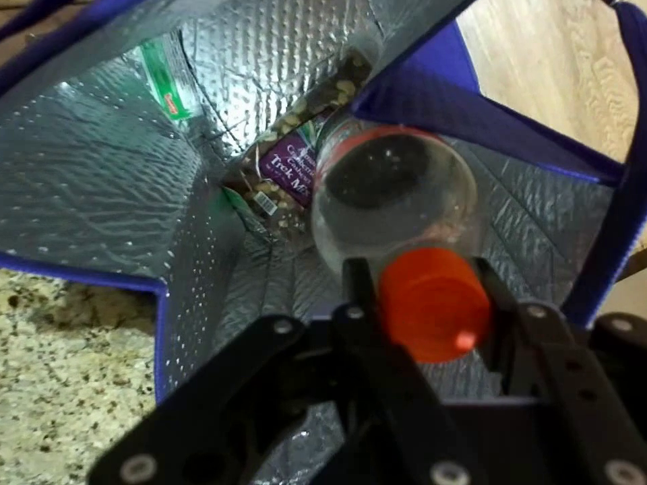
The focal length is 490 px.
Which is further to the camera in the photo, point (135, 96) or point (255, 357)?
point (135, 96)

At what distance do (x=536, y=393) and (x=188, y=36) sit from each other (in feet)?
1.592

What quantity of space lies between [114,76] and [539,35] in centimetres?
106.0

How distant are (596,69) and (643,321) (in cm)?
132.0

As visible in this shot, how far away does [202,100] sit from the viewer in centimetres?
51.2

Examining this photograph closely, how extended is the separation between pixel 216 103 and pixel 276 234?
0.150 meters

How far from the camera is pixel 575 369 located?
9.6 centimetres

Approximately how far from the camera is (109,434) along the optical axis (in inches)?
17.54

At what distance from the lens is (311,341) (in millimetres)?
123

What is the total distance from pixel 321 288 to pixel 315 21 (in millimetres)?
259

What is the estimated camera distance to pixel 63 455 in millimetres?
452

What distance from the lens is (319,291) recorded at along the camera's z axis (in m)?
0.455

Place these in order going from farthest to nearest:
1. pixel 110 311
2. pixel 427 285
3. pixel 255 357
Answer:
pixel 110 311 > pixel 427 285 > pixel 255 357

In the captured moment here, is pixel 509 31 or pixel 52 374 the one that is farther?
pixel 509 31

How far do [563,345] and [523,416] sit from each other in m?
0.022

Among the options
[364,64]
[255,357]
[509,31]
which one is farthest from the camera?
[509,31]

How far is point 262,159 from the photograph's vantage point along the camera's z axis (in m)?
0.513

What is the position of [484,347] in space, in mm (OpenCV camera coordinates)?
(47, 31, 143)

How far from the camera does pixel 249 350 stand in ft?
0.363

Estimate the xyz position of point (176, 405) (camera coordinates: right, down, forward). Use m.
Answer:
(-0.028, 0.031, 0.093)

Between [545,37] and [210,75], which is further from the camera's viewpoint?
[545,37]

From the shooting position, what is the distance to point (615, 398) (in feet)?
0.288

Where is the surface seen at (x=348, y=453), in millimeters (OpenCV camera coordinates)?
(4, 36, 85)
